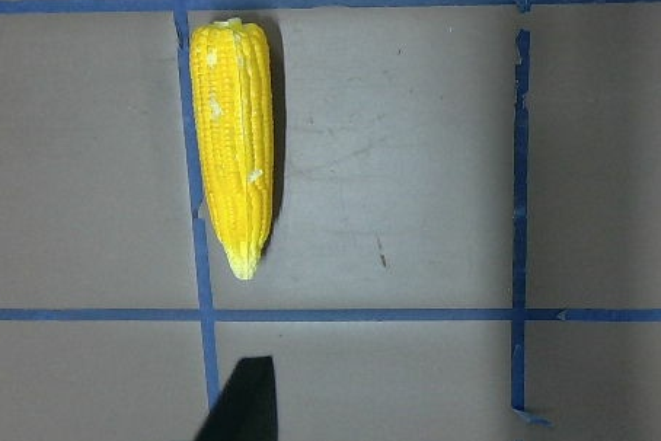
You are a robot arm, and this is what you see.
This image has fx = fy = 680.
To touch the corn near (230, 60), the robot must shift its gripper 13.8 cm to the left, 6.9 cm up and 28.2 cm forward.
